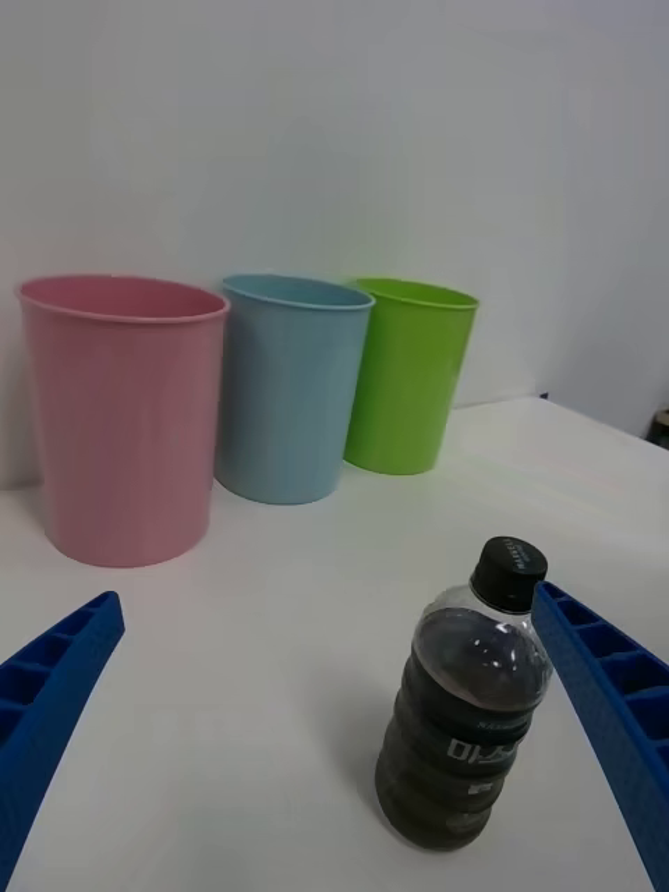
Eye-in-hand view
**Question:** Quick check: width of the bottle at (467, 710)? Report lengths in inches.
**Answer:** 2.5

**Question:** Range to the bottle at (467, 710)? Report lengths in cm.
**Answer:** 25.3

